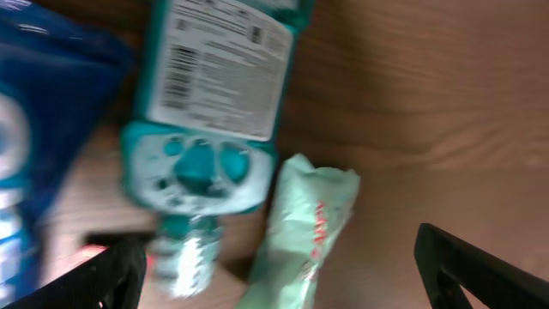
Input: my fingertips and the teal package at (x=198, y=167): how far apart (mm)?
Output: Measured at the fingertips, my distance to the teal package at (x=198, y=167) is 50 mm.
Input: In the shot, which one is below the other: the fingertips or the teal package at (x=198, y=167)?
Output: The fingertips appear below the teal package at (x=198, y=167) in the shot.
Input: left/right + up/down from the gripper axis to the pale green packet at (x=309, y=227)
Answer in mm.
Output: To line the gripper up with the pale green packet at (x=309, y=227) in its own frame, it should move 21 mm to the right and 31 mm down.
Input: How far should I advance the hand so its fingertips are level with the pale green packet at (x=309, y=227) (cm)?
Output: The fingertips would come level with the pale green packet at (x=309, y=227) after a forward move of 5.3 cm.
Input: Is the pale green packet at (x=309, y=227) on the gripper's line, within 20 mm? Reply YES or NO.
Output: NO.
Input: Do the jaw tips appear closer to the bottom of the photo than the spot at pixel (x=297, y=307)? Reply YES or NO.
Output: NO.
